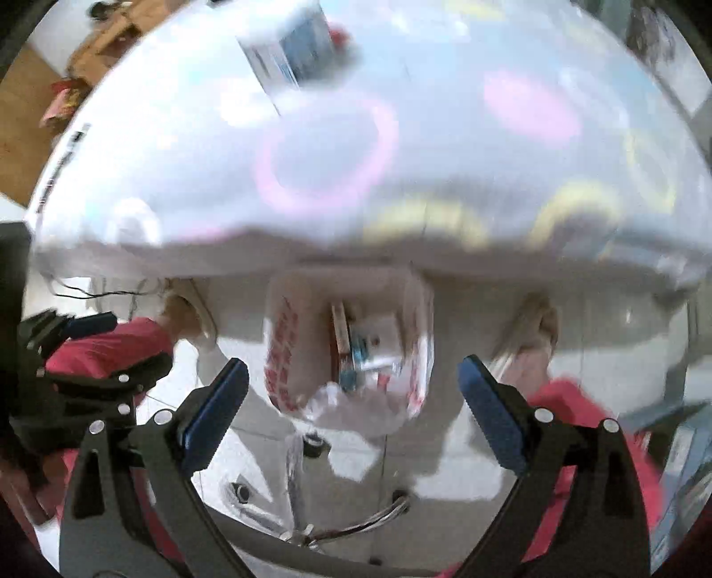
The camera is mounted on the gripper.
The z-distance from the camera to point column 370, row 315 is 53.9 centimeters.
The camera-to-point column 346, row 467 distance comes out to 52.0 centimeters.
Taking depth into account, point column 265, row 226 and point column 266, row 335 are 24.1 centimeters apart.
